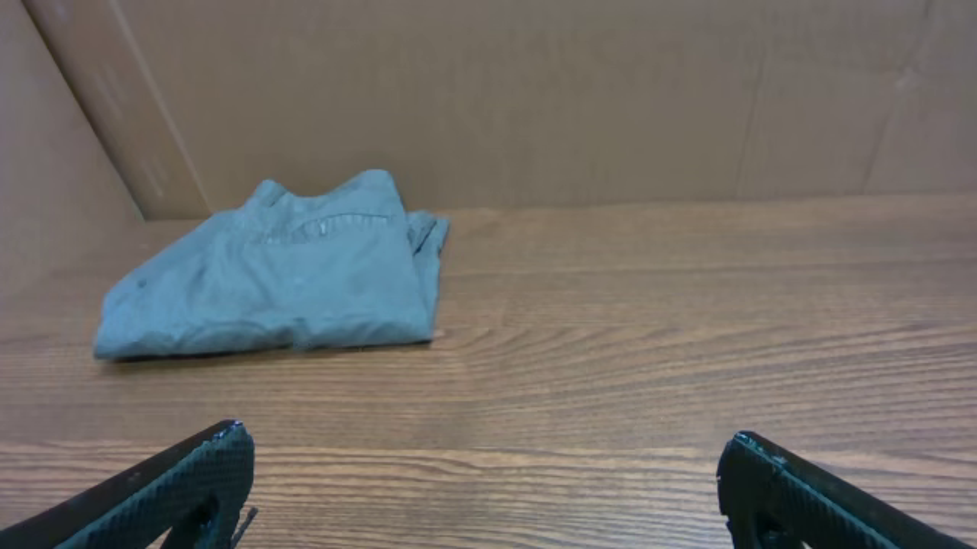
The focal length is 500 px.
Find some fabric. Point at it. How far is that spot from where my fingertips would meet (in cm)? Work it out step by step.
Where the fingertips would meet: pixel (484, 451), depth ~ 9.5 cm
Fabric: pixel (303, 273), depth ~ 43.7 cm
Ahead = object depth - fingertip depth = 43.7 - 9.5 = 34.2 cm
Right of the fingertips ~ -16.4 cm
Down from the fingertips ~ -3.6 cm
Straight-line distance = sqrt(ahead**2 + right**2 + down**2) = sqrt(34.2**2 + (-16.4)**2 + (-3.6)**2) = 38.1 cm
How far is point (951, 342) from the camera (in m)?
0.35
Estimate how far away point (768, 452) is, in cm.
8.2
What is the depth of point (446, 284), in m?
0.47
